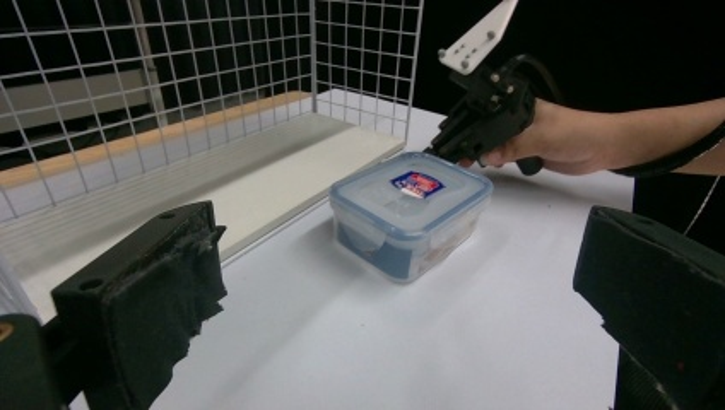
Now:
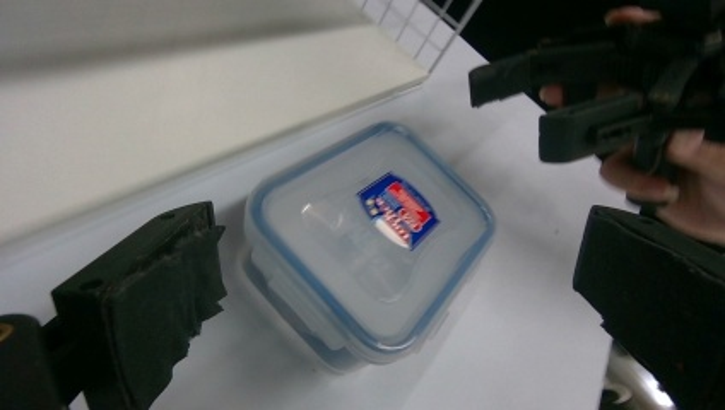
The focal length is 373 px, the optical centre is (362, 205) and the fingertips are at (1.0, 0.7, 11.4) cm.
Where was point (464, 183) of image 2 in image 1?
[464, 170]
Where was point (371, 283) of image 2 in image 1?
[399, 213]
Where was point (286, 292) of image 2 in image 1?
[354, 223]
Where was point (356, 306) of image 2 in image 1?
[390, 222]
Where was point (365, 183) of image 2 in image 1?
[394, 176]
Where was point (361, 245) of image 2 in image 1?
[393, 198]
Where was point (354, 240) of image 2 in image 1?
[389, 197]
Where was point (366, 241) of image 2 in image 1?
[396, 197]
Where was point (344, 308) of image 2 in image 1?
[382, 219]
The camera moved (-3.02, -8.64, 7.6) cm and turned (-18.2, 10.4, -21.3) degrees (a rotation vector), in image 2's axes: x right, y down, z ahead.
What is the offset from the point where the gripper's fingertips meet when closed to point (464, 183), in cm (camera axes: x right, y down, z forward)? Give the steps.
Same point in image 1: (464, 170)
Lens distortion: small
With the camera's turn undone = (464, 170) rotated by (18.2, -10.4, 21.3) degrees = (428, 78)
Disparity in y = 78 − 183 = -105 px
Pixels from centre = 78 − 205 = -127 px
Depth = (focal length × move down − pixels from centre × move ahead) / disparity = (373 × (-8.64) − (-127) × 7.6) / (-105) = (-3222.72 − (-965.2)) / (-105) = -2257.52 / (-105) = 21.5 cm
Right of the camera = (x − centre x) × depth / focal length = (464 − 362) × 21.5 / 373 = 5.9 cm
Down from the camera = (y − centre y) × depth / focal length = (183 − 205) × 21.5 / 373 = -1.3 cm
Offset = (right, down, depth) − fingertips = (5.9, -1.3, 21.5) − (1.0, 0.7, 11.4) = (4.9, -2.0, 10.1) cm
Is that point where the fingertips would close? no
